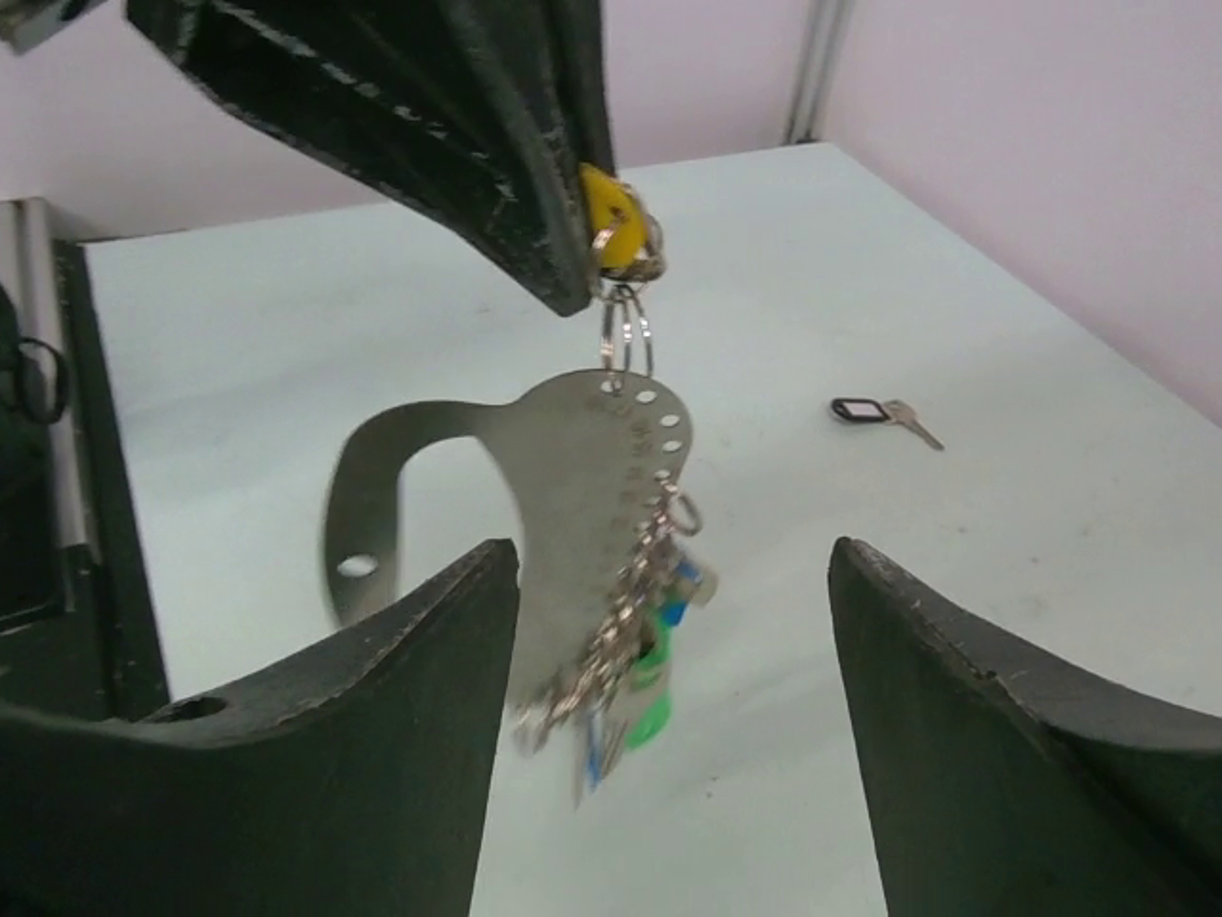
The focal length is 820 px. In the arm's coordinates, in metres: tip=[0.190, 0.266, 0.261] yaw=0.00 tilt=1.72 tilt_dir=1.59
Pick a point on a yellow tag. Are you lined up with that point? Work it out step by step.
Yellow tag: at (611, 205)
Where the gripper would land if it went straight down: below the picture
Gap right in the picture ≈ -0.017 m
Gap up in the picture ≈ 0.041 m
Picture right, in the arm's axes = (cos(yaw), sin(yaw)) = (cos(0.00), sin(0.00)) = (1.000, 0.000)
Picture up, in the arm's axes = (-sin(yaw), cos(yaw)) = (0.000, 1.000)
Move = gap right × picture right + gap up × picture up = -0.017 × (1.000, 0.000) + 0.041 × (0.000, 1.000) = (-0.017, 0.041) m
Goal = tip + move = (0.190, 0.266) + (-0.017, 0.041) = (0.173, 0.307) m
Distance to move = √((-0.017)² + 0.041²) = 0.044 m
Lined up (within 0.02 m)? 0.044 ≥ 0.02, so no
